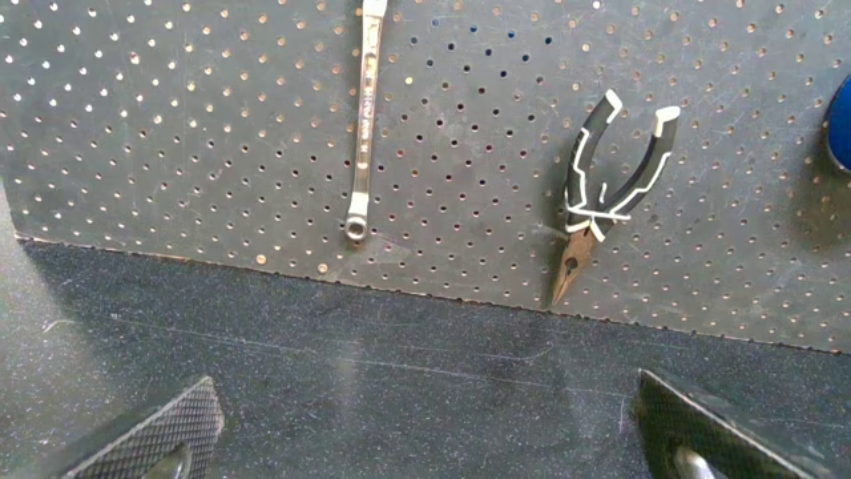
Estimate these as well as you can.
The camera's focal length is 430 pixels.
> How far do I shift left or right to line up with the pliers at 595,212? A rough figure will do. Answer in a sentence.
Measured left/right from the fingertips, the pliers at 595,212 sit 11 cm to the right.
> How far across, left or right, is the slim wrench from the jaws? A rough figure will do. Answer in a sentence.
In the left-right direction, the slim wrench is displaced from the claw by 4 cm to the left.
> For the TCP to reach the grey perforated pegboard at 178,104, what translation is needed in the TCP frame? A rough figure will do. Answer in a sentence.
For the tool tip to get to the grey perforated pegboard, move it 19 cm to the left, 2 cm up and 25 cm forward.
